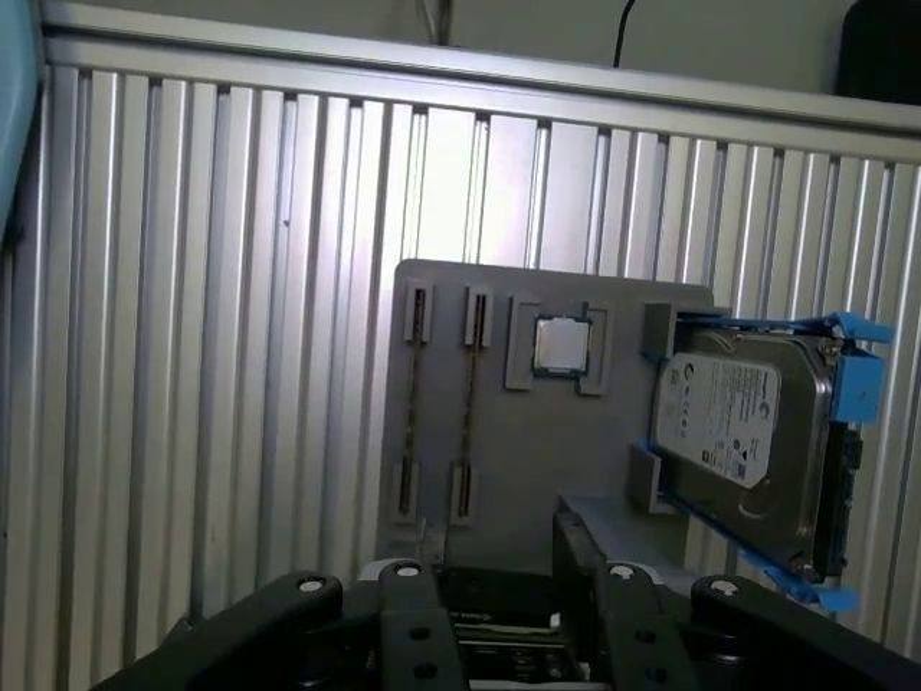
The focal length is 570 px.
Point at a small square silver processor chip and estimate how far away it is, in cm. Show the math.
Location: (561, 339)
Edges: (559, 375), (563, 318)
Size in the image = sqrt((563 - 559)^2 + (375 - 318)^2) = 57 px
Real size ≈ 3.6 cm
Distance = focal length * real size / size in the image = 570 * 3.6 / 57 = 36.0 cm
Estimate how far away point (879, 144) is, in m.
0.378
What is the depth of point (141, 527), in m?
0.356
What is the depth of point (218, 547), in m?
0.361
